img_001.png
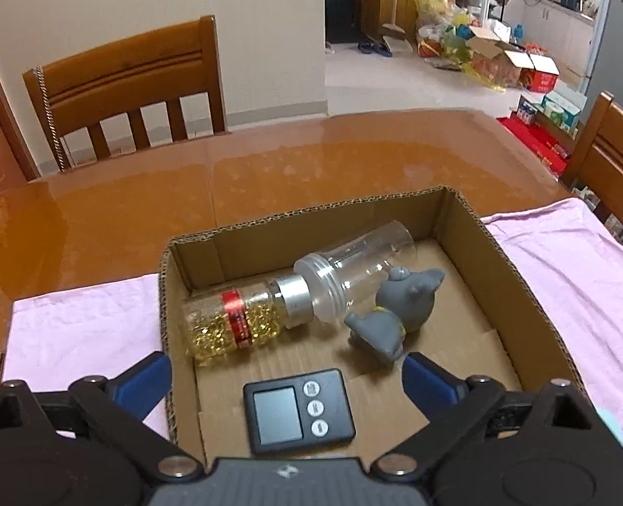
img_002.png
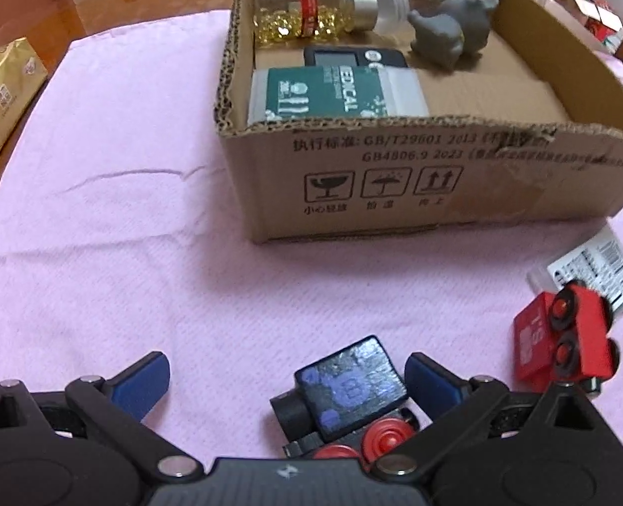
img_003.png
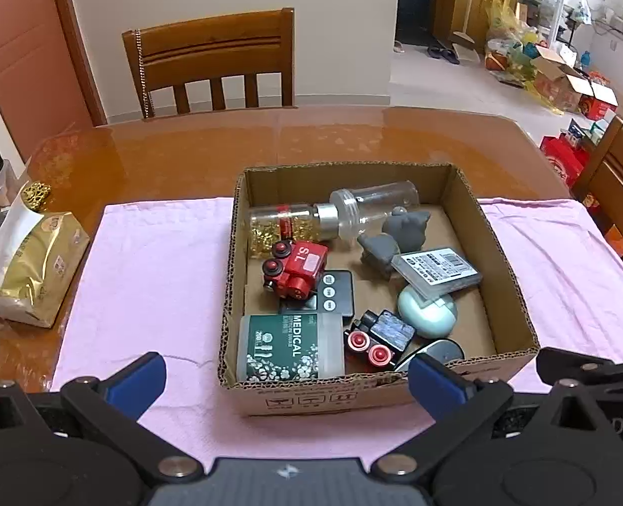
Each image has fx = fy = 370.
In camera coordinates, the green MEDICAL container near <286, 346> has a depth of 28 centimeters.
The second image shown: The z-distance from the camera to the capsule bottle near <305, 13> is 23 centimeters.
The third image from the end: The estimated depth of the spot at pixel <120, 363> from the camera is 27 centimeters.
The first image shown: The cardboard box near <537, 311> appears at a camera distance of 23 centimeters.
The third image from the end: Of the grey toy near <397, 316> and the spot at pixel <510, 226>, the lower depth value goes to the grey toy near <397, 316>.
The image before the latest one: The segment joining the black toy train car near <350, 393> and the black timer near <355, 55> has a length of 21 centimeters.
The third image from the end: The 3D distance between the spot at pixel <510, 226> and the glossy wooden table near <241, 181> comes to 32 centimeters.
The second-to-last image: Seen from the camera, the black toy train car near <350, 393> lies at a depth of 13 centimeters.
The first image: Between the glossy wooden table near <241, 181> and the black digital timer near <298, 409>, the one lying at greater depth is the glossy wooden table.
